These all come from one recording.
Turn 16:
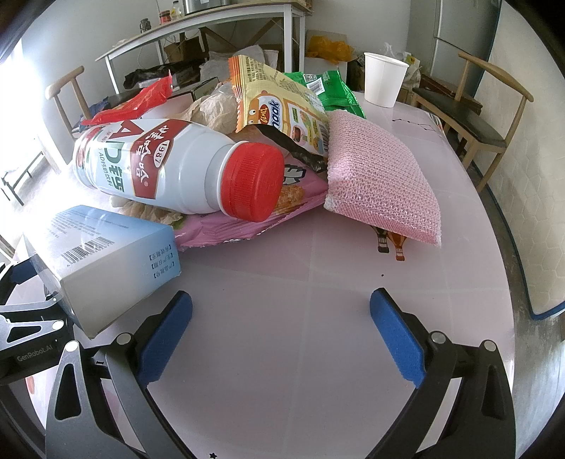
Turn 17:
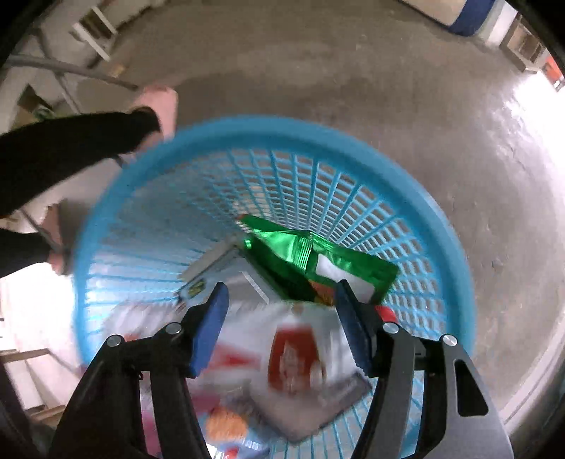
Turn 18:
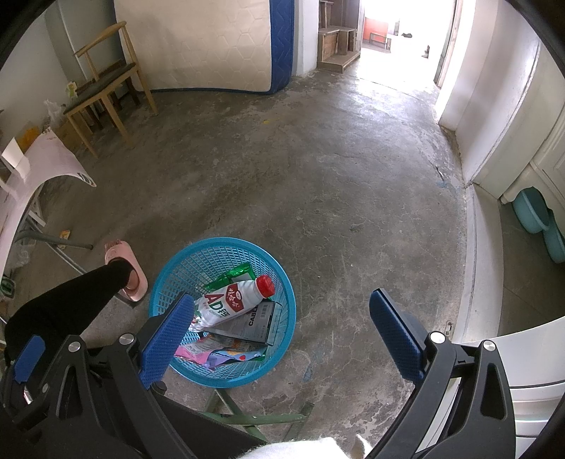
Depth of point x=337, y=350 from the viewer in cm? 45.0 centimetres.
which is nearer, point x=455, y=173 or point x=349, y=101 Point x=455, y=173.
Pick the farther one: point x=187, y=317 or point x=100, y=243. Point x=100, y=243.
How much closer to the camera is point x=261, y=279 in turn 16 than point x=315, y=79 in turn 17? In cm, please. 23.1 centimetres.
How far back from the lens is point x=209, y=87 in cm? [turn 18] 106.2 centimetres.
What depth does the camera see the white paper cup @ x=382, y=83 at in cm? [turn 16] 24.4 centimetres.
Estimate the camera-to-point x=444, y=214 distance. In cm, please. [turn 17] 27.5 centimetres.
